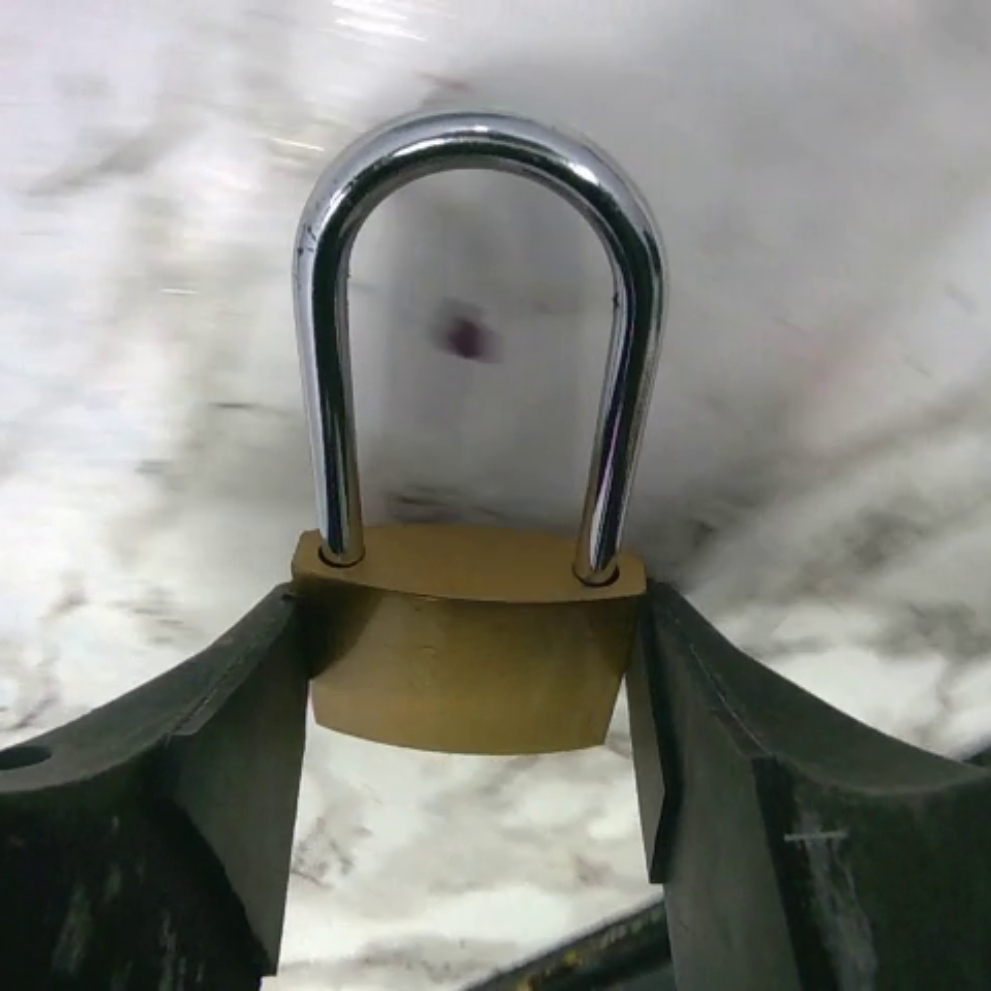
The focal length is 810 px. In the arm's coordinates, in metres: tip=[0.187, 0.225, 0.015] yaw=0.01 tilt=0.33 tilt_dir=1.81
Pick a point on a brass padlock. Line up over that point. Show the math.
Brass padlock: pixel (469, 672)
Going straight down, the gripper lands at: (488, 607)
Error right in the picture ~ -0.001 m
Error up in the picture ~ 0.001 m
Picture right, in the arm's axes = (cos(yaw), sin(yaw)) = (cos(0.01), sin(0.01)) = (1.000, 0.010)
Picture up, in the arm's axes = (-sin(yaw), cos(yaw)) = (-0.010, 1.000)
Move = error right * picture right + error up * picture up = -0.001 * (1.000, 0.010) + 0.001 * (-0.010, 1.000) = (-0.001, 0.001) m
Target = tip + move = (0.187, 0.225) + (-0.001, 0.001) = (0.186, 0.226) m
Distance to move = sqrt((-0.001)**2 + 0.001**2) = 0.001 m
Already lined up (within 0.02 m)? 0.001 < 0.02, so yes
